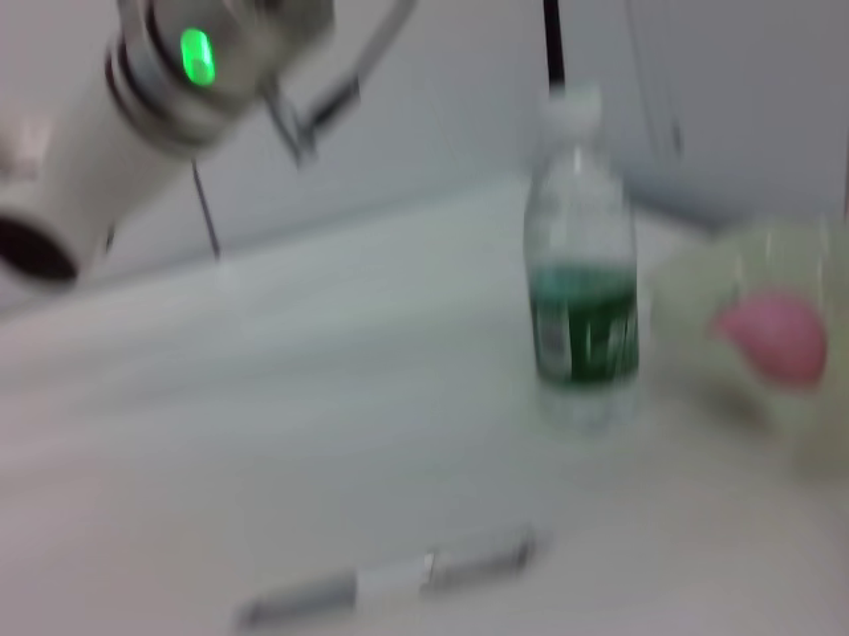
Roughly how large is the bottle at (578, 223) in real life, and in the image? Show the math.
Actual span ≈ 18.5 cm
Endpoints: (570, 91), (591, 432)
Span in pixels = √((591 - 570)² + (432 - 91)²) = 342 px
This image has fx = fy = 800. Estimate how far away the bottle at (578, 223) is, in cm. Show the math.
Distance from the camera = focal length × actual span / span in pixels = 800 × 18.5 / 342 = 43.3 cm
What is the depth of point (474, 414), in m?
0.489
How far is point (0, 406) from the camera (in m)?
0.588
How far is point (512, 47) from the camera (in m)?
0.880
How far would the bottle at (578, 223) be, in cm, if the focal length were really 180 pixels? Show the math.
Distance from the camera = focal length × actual span / span in pixels = 180 × 18.5 / 342 = 9.7 cm
